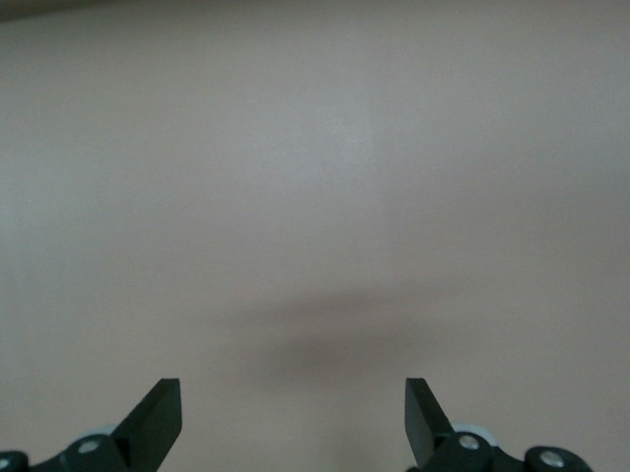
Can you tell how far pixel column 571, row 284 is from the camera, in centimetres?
60.5 centimetres
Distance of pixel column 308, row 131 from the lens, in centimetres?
60.0 centimetres
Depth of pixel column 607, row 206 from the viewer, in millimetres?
591 millimetres
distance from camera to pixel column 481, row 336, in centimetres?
61.9 centimetres
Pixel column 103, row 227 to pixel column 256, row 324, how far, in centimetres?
30.0 centimetres
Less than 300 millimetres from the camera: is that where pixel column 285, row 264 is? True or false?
false
